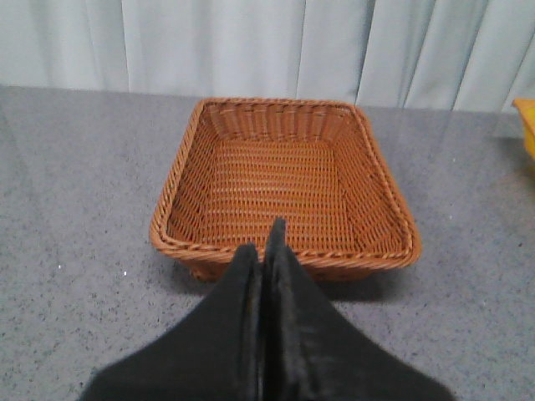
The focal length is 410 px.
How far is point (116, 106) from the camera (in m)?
0.74
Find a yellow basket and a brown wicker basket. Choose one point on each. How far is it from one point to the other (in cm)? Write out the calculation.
Yellow basket: pixel (522, 106), depth ≈ 61.3 cm
Brown wicker basket: pixel (257, 160), depth ≈ 57.7 cm
Offset in the image plane ≈ 40.2 cm
Depth offset = 61.3 − 57.7 = 3.6 cm
Total distance = √(offset in the image plane² + depth offset²) = √(40.2² + 3.6²) = 40.4 cm
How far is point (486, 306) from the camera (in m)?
0.40
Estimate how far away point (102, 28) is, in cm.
71.6
